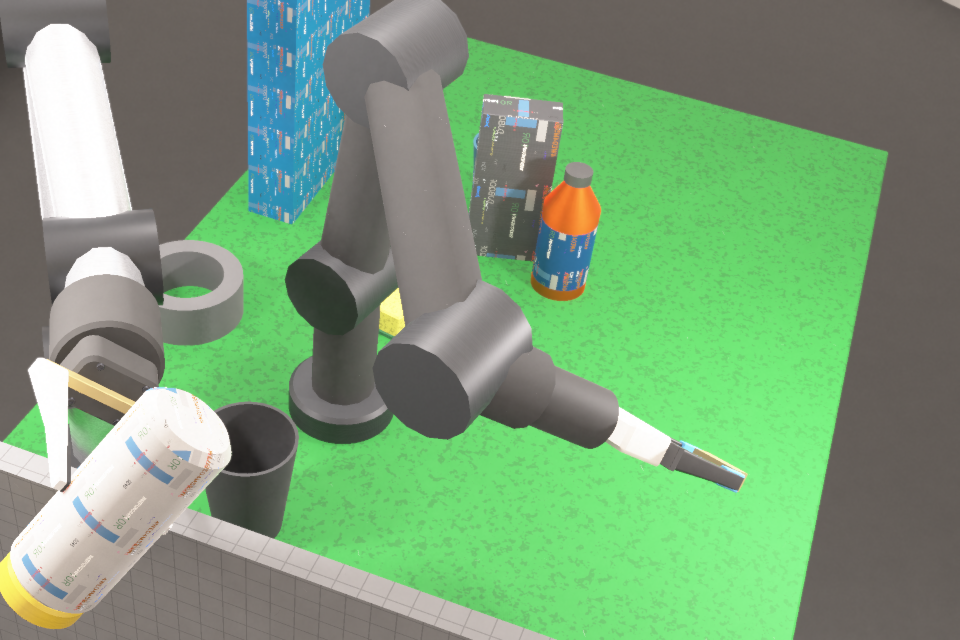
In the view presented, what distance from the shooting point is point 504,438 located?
4.257 ft

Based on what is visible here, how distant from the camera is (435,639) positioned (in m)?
0.777

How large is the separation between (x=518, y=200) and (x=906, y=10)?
9.208ft

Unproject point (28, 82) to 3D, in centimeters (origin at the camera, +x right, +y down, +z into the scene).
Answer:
(-35.4, -18.6, 102.6)

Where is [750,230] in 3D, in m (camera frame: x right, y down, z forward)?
(0.333, -0.110, 1.610)

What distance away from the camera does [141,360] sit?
0.855m

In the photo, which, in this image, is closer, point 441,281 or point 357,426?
point 441,281

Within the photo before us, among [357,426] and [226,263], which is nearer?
[357,426]

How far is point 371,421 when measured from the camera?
1.256m

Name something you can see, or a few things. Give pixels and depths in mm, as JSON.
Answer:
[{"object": "box", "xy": [513, 174], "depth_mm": 1436}, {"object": "cup", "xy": [255, 452], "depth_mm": 1172}]

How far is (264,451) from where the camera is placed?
1.169m

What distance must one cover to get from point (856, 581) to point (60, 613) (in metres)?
1.717

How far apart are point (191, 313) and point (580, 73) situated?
2.515 feet

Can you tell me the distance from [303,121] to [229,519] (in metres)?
0.508

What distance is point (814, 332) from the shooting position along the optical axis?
1475 millimetres

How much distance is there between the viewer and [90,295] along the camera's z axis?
0.865 metres

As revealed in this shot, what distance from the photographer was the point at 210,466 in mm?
720

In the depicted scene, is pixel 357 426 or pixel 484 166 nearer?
pixel 357 426
